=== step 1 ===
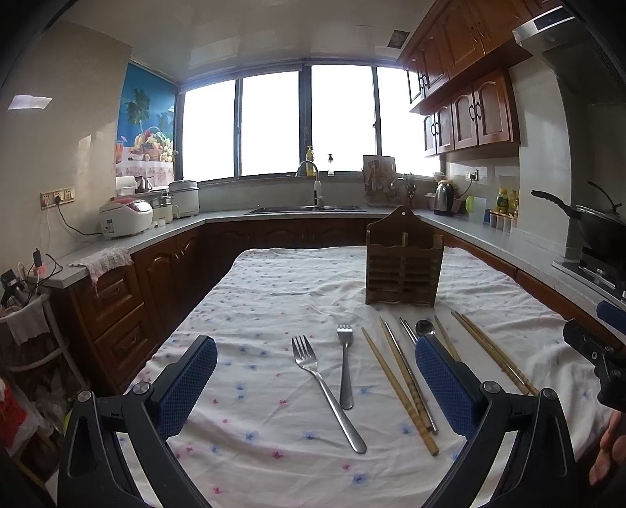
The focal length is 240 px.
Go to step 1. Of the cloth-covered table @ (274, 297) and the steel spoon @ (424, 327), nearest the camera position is the steel spoon.
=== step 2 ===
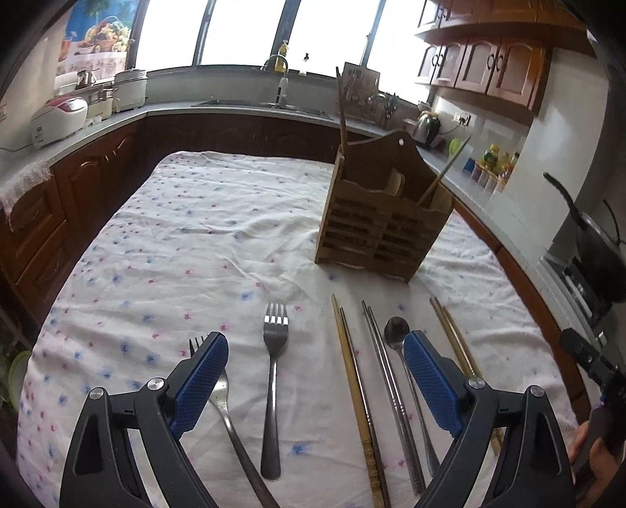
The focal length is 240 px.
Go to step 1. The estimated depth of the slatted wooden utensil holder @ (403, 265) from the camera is 0.425 metres.
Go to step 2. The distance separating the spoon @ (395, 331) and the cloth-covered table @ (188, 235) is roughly 0.292 metres.
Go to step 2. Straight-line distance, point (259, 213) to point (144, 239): 0.184 metres.
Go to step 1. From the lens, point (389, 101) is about 1.813 metres away.
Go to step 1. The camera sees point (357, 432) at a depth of 0.195 metres.
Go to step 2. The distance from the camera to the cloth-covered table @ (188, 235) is 0.297 metres.
